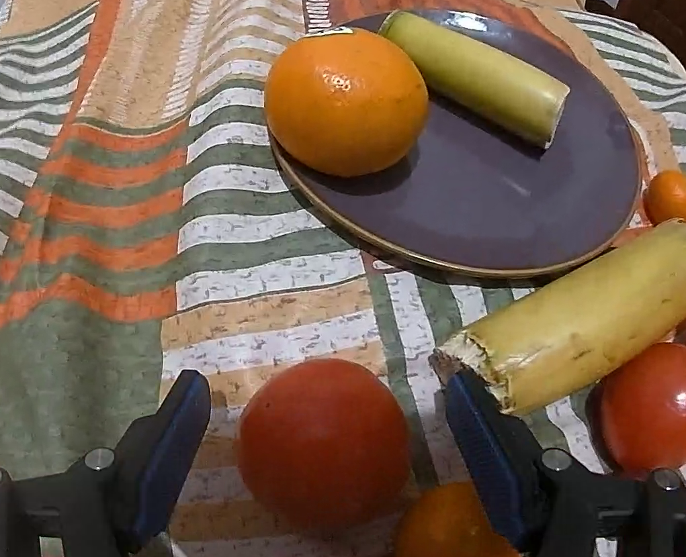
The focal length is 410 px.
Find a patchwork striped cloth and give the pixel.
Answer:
(60, 213)

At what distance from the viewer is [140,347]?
0.474ft

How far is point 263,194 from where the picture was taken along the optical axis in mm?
169

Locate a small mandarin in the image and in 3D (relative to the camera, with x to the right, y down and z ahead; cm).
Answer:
(453, 542), at (2.8, 6.6, 8.5)

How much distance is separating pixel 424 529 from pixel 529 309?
2.79 inches

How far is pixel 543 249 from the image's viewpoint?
15.1cm

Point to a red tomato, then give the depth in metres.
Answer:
(324,445), 0.093 metres

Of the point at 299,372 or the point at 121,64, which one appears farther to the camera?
the point at 121,64

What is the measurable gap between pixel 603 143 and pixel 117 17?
34.8 centimetres

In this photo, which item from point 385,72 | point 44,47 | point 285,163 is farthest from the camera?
point 44,47

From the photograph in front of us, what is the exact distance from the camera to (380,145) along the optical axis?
0.487 feet

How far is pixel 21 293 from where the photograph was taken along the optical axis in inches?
5.40

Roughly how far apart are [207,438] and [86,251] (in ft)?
0.320

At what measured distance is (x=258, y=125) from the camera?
7.08 inches

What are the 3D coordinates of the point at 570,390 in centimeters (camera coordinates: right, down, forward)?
(6.9, 3.4, 10.8)

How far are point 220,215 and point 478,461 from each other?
132 mm

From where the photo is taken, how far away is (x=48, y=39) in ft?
0.788

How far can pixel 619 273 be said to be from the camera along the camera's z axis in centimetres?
11.3

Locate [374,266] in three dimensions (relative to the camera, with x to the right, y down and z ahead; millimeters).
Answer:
(12, -5, 154)

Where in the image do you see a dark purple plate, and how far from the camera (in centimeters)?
(470, 213), 16.8 centimeters

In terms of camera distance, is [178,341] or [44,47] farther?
[44,47]
